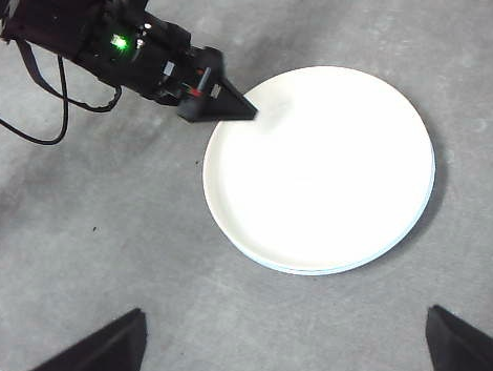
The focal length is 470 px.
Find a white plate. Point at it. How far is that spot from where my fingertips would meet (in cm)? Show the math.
Where the fingertips would meet: pixel (290, 322), depth: about 12.3 cm
White plate: pixel (316, 186), depth: about 43.8 cm
Forward = object depth - fingertip depth = 43.8 - 12.3 = 31.5 cm
Right of the fingertips: about 2.7 cm
Down from the fingertips: about -5.0 cm
Distance = sqrt(forward^2 + right^2 + down^2) = sqrt(31.5^2 + 2.7^2 + (-5.0)^2) = 32.0 cm
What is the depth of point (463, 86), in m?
0.459
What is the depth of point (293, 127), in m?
0.469
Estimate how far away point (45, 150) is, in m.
0.543
